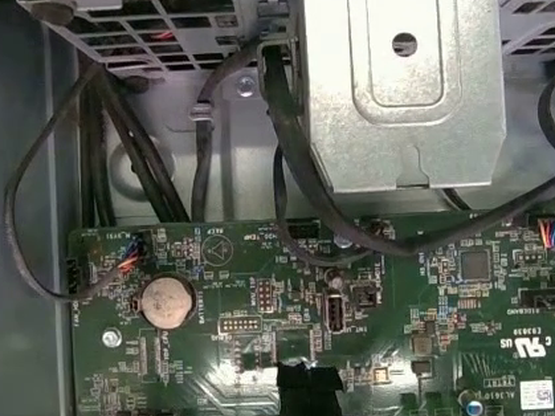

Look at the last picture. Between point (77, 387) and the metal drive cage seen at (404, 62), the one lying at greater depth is point (77, 387).
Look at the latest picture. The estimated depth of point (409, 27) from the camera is 12.9 cm.
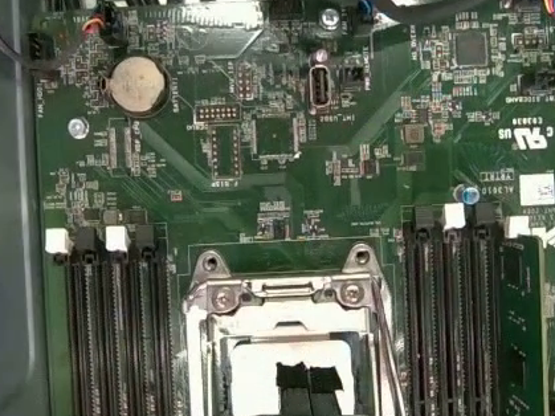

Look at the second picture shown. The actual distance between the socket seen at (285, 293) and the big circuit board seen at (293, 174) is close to 4.4 cm.
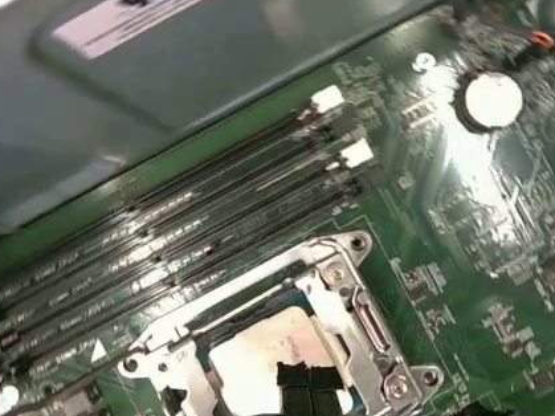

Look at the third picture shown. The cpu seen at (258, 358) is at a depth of 18.8 cm.
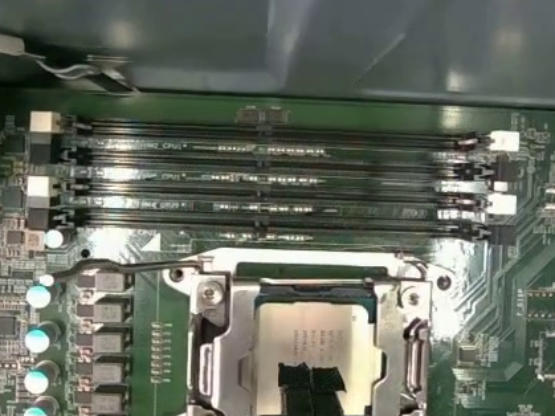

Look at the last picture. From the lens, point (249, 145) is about 18.4 cm away.
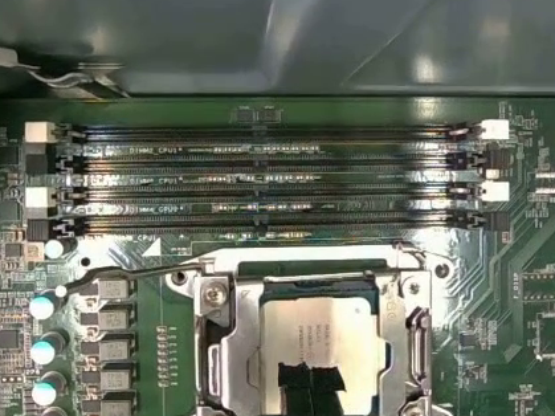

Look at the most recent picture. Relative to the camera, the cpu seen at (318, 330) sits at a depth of 18.4 cm.
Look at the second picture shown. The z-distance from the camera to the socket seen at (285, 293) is 19.4 cm.
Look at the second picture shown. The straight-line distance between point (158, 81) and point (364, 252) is 9.9 cm.
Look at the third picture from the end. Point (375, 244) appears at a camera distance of 19.5 cm.
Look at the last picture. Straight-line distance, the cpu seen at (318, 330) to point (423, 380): 4.4 cm.
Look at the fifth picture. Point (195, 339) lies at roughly 18.8 cm from the camera.
